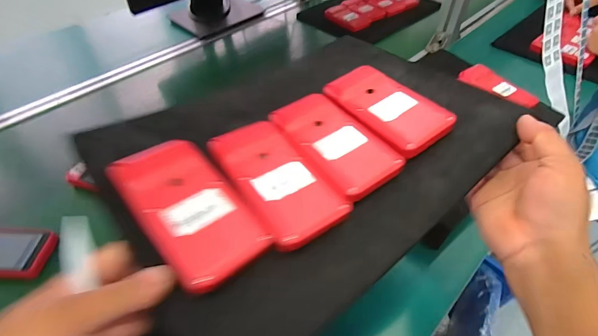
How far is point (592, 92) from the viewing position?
0.673 metres

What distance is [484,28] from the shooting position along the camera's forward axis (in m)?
0.853

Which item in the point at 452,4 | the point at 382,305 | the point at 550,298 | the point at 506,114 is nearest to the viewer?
the point at 550,298

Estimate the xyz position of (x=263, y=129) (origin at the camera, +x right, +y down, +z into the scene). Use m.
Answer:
(-0.032, -0.036, 0.303)

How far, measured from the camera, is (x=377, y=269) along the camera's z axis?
24.0cm

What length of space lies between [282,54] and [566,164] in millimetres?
780

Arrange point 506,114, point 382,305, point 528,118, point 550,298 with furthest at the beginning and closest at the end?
point 382,305
point 506,114
point 528,118
point 550,298

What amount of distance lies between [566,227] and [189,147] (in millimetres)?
291

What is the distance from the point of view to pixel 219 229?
9.10 inches

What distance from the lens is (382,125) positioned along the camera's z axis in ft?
0.983

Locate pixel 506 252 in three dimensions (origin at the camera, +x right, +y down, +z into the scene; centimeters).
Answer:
(16.4, 6.7, 26.1)

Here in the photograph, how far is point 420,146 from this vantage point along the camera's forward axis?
0.286 metres

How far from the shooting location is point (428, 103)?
313 millimetres

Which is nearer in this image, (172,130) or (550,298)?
(550,298)

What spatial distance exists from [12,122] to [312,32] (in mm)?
780

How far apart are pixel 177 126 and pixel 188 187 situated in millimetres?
97

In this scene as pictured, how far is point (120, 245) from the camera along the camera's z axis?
0.239 meters

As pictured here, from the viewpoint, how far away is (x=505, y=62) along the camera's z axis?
2.545ft

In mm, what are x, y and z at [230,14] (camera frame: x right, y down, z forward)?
(-198, -440, 948)

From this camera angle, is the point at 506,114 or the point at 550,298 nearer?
the point at 550,298

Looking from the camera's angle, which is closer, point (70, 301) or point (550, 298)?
point (70, 301)

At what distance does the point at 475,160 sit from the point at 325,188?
13.5cm

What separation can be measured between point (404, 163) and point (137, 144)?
237 mm
